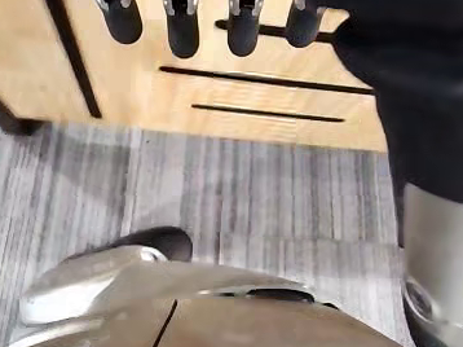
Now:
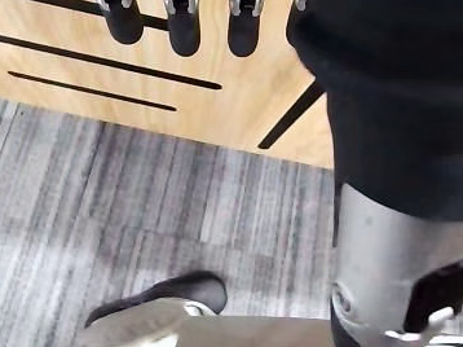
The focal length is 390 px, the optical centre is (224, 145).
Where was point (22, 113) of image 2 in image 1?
[148, 140]
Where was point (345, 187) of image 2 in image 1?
on the gripper
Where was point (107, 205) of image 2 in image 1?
[245, 218]
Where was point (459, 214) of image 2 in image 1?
on the gripper
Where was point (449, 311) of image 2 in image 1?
on the gripper
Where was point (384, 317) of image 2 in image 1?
on the gripper
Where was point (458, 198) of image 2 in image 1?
on the gripper
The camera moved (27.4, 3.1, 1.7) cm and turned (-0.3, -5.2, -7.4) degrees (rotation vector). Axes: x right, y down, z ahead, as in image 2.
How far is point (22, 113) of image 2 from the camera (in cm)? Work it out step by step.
Match in image 1: (148, 140)
Lens distortion: small
Without the rotation = (148, 140) rotated by (0.3, 5.2, 7.4) degrees = (185, 131)
Disparity in x = 185 - 22 = 163 px
Pixels from centre = 185 - 224 = -39 px
Depth = (focal length * move right - pixels from centre * move ahead) / disparity = (390 * 27.4 - (-39) * 1.7) / 163 = (10686 - (-66.3)) / 163 = 10752.3 / 163 = 66.0 cm
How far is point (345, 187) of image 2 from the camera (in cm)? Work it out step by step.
Match in image 1: it moves with the camera, so can't triangulate
Depth: about 8.1 cm
